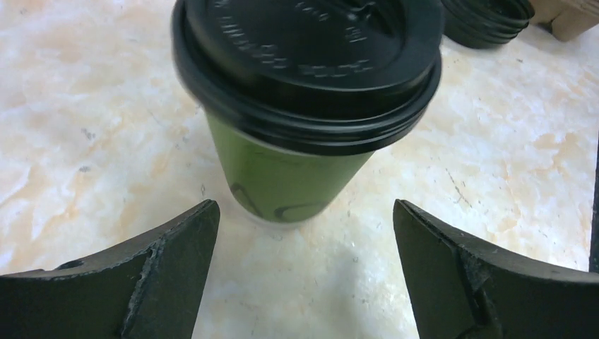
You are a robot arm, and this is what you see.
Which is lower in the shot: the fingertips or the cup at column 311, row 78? the fingertips
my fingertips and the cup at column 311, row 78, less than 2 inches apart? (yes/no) no
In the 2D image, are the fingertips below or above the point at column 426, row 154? below
